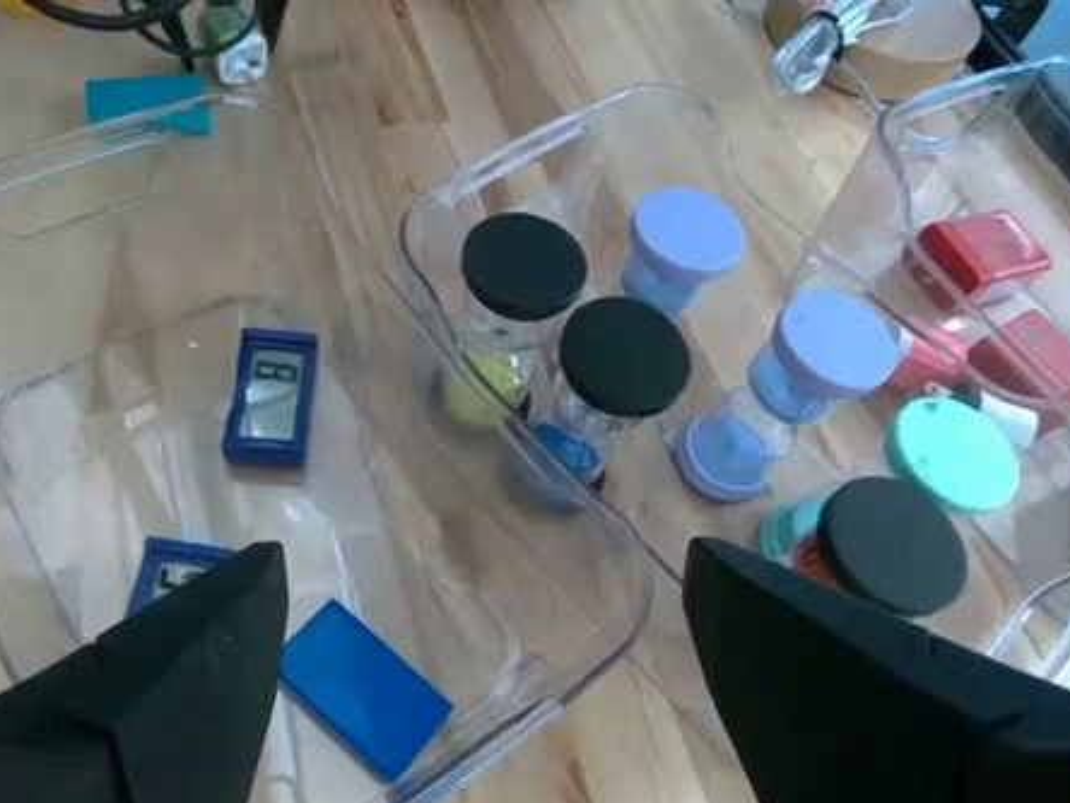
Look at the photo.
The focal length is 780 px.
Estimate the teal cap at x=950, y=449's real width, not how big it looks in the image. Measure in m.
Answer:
Roughly 0.045 m.
